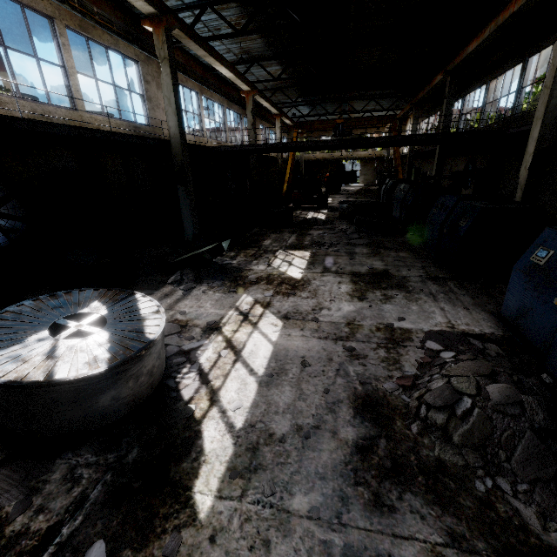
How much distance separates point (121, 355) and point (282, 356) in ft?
7.60

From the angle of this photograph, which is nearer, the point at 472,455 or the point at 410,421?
the point at 472,455

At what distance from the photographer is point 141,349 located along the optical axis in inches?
131

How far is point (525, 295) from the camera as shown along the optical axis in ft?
15.4

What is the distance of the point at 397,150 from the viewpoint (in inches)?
998

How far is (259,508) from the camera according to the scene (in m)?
2.49

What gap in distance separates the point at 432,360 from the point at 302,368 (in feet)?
6.54

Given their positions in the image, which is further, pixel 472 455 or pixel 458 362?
pixel 458 362

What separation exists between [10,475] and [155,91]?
16073 millimetres

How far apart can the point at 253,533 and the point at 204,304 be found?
4598mm

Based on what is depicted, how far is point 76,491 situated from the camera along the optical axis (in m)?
2.69

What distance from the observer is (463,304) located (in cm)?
596

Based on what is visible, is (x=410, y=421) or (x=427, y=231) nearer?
(x=410, y=421)

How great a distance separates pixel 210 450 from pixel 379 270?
6574 millimetres

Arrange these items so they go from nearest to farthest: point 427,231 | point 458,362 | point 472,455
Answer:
point 472,455, point 458,362, point 427,231

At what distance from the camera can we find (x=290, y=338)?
499 cm

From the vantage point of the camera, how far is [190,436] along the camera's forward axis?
10.5ft

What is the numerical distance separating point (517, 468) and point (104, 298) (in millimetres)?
5403

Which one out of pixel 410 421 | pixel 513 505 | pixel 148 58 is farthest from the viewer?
pixel 148 58

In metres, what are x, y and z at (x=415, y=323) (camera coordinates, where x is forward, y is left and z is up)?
(5.30, -2.61, -0.85)

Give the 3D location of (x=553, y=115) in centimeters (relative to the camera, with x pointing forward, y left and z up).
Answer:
(820, -809, 481)

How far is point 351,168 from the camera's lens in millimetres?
67188

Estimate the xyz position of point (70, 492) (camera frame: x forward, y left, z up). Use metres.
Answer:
(2.68, 2.00, -2.06)
